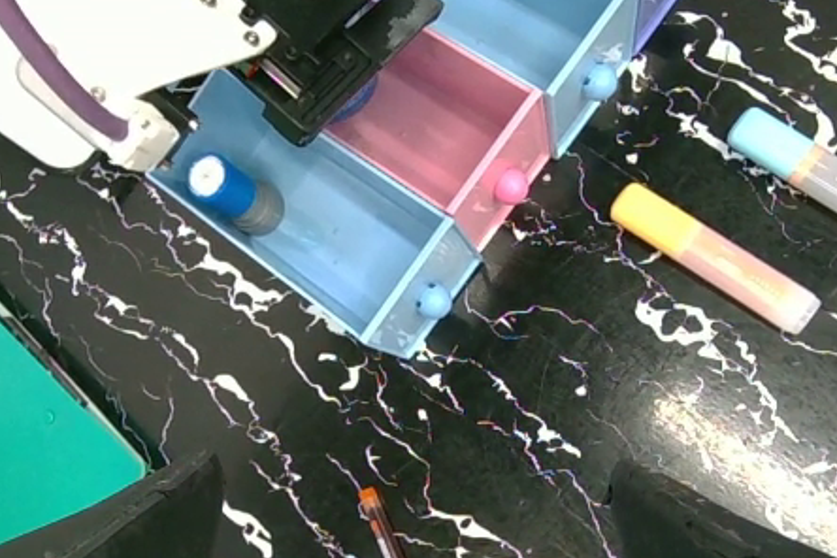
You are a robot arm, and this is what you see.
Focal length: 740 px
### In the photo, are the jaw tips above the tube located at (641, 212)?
no

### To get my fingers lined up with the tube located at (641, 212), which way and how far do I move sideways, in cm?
11.7 centimeters to the right

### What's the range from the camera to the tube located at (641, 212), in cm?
39.5 centimeters

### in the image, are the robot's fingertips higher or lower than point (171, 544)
higher

